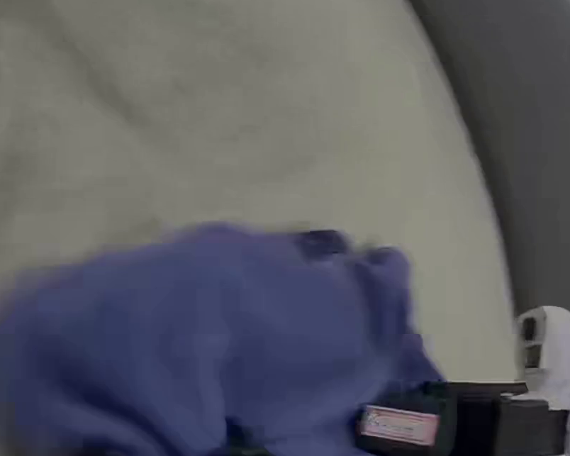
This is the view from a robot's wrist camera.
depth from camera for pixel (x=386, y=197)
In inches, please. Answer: 13.8
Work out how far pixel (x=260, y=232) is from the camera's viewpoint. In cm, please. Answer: 19.8
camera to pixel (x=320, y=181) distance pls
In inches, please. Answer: 10.4
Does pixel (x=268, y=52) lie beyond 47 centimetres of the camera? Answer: no
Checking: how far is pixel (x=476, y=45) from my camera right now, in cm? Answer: 110.2
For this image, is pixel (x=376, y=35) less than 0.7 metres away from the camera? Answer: yes
